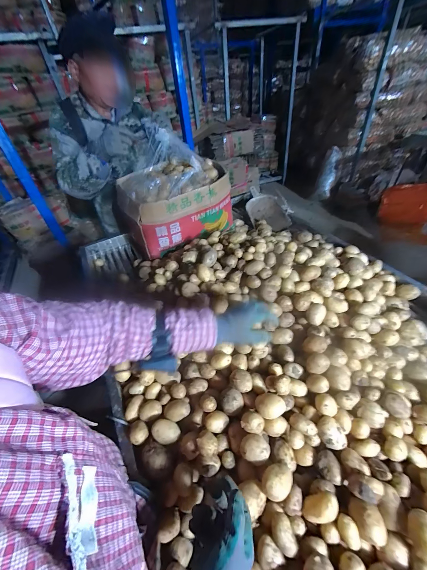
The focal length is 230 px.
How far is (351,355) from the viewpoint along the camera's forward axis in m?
0.539

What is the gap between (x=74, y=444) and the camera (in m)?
0.241

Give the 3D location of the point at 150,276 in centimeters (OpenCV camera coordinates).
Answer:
(-23.9, -3.4, 88.4)

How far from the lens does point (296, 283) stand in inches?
27.95

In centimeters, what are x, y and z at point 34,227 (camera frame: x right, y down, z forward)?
(-161.5, -51.7, 209.1)

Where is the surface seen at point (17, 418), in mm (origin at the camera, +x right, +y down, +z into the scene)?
(-171, 116, 201)

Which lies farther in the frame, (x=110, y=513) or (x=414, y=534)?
(x=414, y=534)

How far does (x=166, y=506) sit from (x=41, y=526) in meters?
0.353

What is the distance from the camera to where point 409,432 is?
49.5cm

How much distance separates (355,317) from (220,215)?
2.192 ft

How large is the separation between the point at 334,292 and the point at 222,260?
0.360 metres

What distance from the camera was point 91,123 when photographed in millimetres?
1065

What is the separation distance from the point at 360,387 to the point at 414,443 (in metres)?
0.135

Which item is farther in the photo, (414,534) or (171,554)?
(171,554)

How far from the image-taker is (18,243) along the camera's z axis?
2.128 metres

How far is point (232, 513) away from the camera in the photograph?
33.3 centimetres

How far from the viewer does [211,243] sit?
874 millimetres

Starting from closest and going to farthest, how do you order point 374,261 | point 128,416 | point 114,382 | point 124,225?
point 128,416 < point 114,382 < point 374,261 < point 124,225

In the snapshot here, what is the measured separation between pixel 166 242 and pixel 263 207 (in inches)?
24.79

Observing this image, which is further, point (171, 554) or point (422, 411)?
point (422, 411)

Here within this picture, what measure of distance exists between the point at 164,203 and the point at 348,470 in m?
0.873

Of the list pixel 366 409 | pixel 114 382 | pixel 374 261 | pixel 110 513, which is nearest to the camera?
pixel 110 513

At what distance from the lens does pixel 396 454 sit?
457 mm
